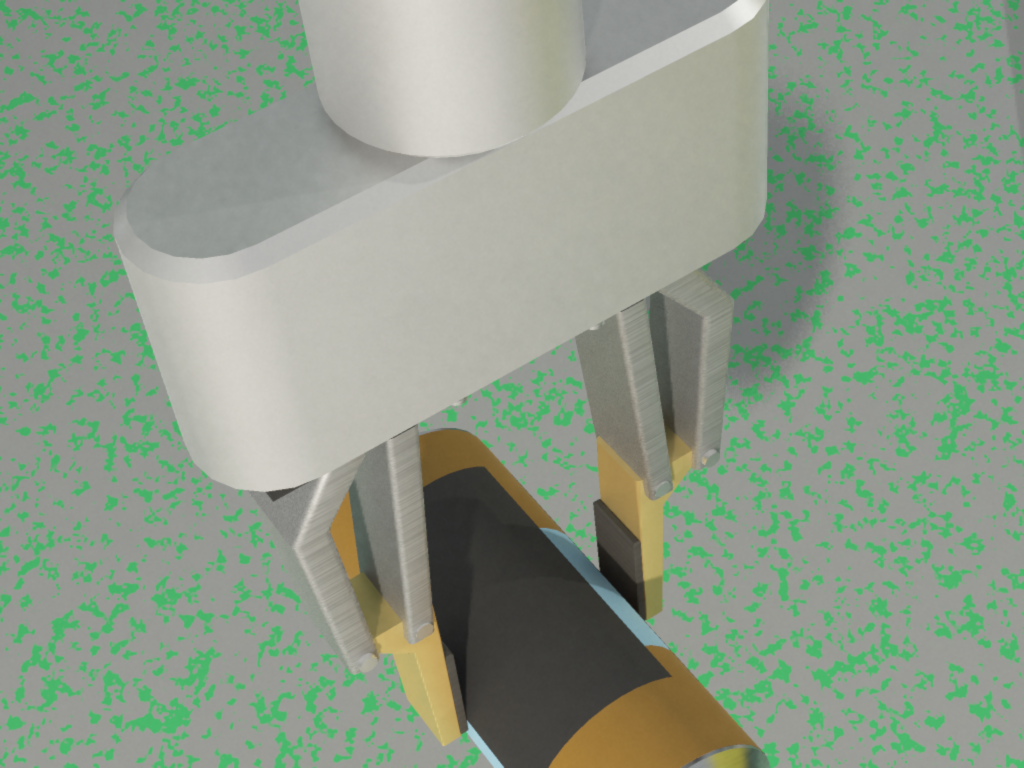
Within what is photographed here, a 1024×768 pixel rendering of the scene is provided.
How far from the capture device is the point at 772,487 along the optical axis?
0.651 m

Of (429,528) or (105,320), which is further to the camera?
(105,320)

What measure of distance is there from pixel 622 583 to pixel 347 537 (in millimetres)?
75

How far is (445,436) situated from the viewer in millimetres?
507

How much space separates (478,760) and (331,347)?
29.6 cm

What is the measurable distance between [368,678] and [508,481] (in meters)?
0.146

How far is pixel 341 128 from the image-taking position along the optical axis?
0.335 meters

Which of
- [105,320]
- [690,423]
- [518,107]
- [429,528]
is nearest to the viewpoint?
[518,107]

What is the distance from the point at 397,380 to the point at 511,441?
30.2cm

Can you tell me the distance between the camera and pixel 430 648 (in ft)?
1.438

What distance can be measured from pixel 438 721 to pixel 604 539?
0.207ft

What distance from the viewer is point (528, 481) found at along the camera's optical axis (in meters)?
0.651

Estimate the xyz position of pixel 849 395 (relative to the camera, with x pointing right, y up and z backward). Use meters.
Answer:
(0.121, -0.004, -0.667)

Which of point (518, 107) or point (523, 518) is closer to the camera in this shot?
point (518, 107)

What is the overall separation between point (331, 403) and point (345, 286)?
2.7cm

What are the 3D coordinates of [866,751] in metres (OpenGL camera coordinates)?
(0.116, -0.120, -0.609)

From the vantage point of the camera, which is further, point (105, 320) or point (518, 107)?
point (105, 320)

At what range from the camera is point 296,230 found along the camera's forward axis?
32.3cm

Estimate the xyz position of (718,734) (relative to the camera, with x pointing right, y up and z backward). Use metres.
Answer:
(0.048, -0.082, -0.438)

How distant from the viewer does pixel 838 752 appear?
609mm

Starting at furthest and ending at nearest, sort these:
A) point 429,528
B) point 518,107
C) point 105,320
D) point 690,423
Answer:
point 105,320 → point 429,528 → point 690,423 → point 518,107

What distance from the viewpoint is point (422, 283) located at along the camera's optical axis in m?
0.346

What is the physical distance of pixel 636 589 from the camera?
0.476 m
